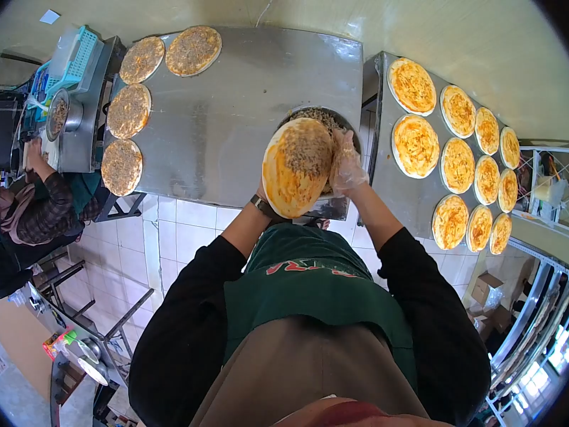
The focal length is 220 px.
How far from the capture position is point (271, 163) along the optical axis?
1.210ft

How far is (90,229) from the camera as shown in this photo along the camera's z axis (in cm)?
138.0

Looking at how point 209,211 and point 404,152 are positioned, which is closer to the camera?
point 404,152

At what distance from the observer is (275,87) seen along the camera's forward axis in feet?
1.84

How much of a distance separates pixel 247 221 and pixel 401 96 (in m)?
0.58

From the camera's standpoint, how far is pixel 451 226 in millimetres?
611

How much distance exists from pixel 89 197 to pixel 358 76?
1.21m

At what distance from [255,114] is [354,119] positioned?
0.29 meters

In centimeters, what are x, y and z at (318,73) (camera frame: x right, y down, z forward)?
(10.7, -41.3, 54.8)

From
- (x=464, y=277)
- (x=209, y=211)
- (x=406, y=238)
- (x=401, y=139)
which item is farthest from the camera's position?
(x=464, y=277)

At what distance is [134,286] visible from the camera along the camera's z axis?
1.52 meters

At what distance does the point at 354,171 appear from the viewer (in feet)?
1.32

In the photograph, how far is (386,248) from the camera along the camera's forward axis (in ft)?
1.29

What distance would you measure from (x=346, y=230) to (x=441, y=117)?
91.3 centimetres

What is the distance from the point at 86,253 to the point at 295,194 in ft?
7.29

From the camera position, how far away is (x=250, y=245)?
1.356 ft

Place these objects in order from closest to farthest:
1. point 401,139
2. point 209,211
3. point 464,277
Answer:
point 401,139 → point 209,211 → point 464,277

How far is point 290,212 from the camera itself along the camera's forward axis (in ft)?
1.44

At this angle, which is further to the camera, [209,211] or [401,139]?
[209,211]

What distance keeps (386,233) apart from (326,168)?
7.72 inches

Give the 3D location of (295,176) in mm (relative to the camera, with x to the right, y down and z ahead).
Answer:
(21, -69, 409)

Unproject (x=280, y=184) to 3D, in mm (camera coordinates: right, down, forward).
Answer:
(-8, -53, 393)
